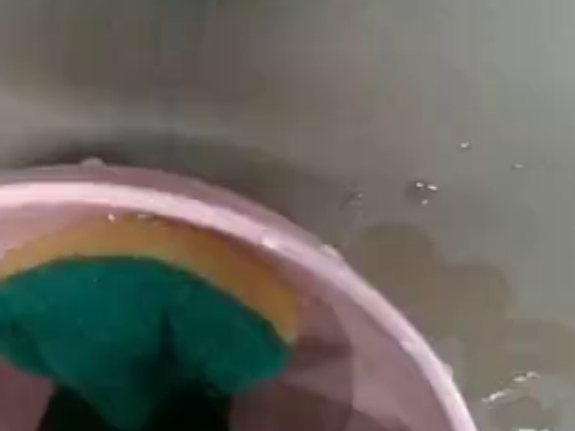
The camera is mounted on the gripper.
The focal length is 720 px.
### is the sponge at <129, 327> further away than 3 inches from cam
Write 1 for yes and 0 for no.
1

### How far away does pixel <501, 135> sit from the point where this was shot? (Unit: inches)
~6.3 inches

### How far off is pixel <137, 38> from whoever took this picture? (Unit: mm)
~143 millimetres

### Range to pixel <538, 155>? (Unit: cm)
~16.3 centimetres

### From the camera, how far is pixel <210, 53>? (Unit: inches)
~5.8 inches

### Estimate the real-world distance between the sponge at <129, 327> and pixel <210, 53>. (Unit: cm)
~5.7 centimetres

